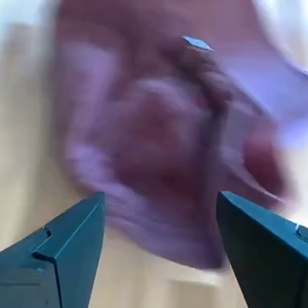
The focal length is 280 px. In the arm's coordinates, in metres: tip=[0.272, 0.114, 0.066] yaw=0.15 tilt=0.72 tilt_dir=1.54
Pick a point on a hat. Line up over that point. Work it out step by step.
Hat: at (177, 145)
Where the gripper would land: (143, 222)
Error right in the picture ≈ 0.021 m
Error up in the picture ≈ 0.048 m
Picture right, in the arm's axes = (cos(yaw), sin(yaw)) = (cos(0.15), sin(0.15)) = (0.989, 0.149)
Picture up, in the arm's axes = (-sin(yaw), cos(yaw)) = (-0.149, 0.989)
Move = error right × picture right + error up × picture up = 0.021 × (0.989, 0.149) + 0.048 × (-0.149, 0.989) = (0.014, 0.051) m
Target = tip + move = (0.272, 0.114) + (0.014, 0.051) = (0.286, 0.165) m
Length of the move = √(0.014² + 0.051²) = 0.053 m
Lined up before moving (within 0.02 m)? 0.053 ≥ 0.02, so no
